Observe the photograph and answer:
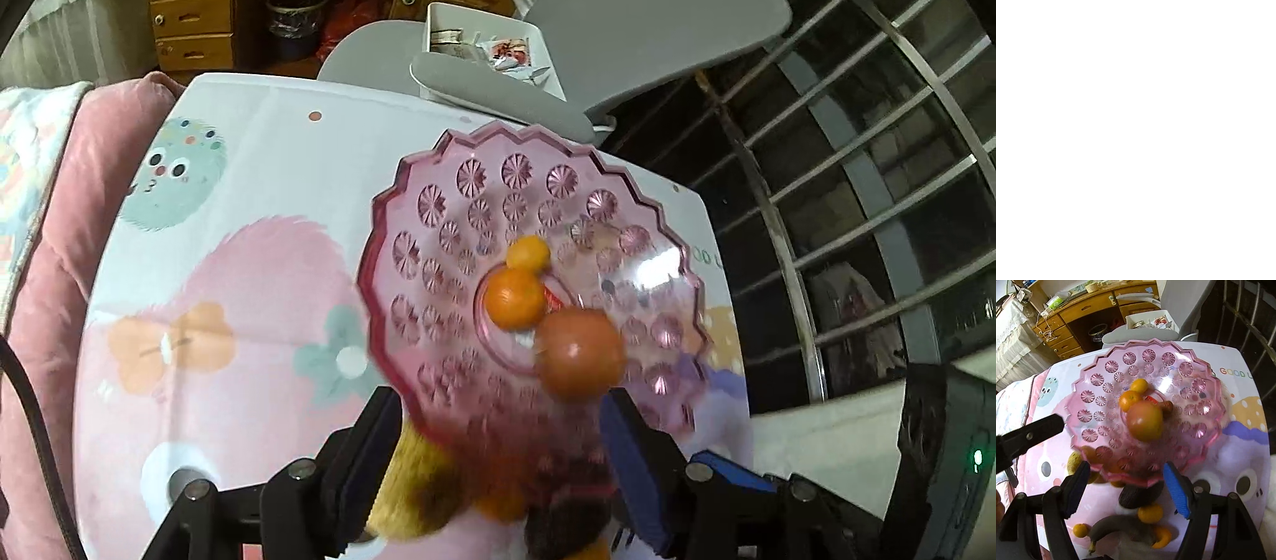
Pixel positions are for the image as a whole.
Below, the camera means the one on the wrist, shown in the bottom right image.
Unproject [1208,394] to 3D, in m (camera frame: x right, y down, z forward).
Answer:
(0.122, -0.044, 0.196)

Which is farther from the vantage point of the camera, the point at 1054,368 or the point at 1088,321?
the point at 1088,321

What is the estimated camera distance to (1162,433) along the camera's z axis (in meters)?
0.227

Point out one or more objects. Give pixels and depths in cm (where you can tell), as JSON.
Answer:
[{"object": "cartoon-print cover", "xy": [1244, 452]}, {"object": "large orange-red fruit", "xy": [1145, 421], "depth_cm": 18.5}, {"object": "pink glass fruit bowl", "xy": [1100, 383]}, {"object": "yellow-brown fruit", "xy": [1074, 462], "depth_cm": 19.5}, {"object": "dark banana", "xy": [1113, 527], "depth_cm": 16.9}, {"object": "dark avocado", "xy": [1139, 496], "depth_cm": 16.4}]

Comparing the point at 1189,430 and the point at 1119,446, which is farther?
the point at 1119,446

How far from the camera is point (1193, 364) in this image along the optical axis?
0.215 metres

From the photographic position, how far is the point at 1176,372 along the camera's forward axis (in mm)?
246

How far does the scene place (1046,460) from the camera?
27.4cm

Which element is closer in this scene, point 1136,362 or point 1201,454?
point 1201,454

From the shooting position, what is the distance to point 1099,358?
25.7 cm

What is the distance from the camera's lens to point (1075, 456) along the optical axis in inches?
7.92

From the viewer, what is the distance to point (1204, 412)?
0.195 meters

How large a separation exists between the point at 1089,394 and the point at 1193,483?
263 mm

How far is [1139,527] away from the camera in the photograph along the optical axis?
0.156 metres

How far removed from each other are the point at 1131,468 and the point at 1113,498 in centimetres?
9.3

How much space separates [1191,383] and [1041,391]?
0.462 meters

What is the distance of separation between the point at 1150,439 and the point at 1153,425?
25mm

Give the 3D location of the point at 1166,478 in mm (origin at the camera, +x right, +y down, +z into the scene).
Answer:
(27, 50, 105)
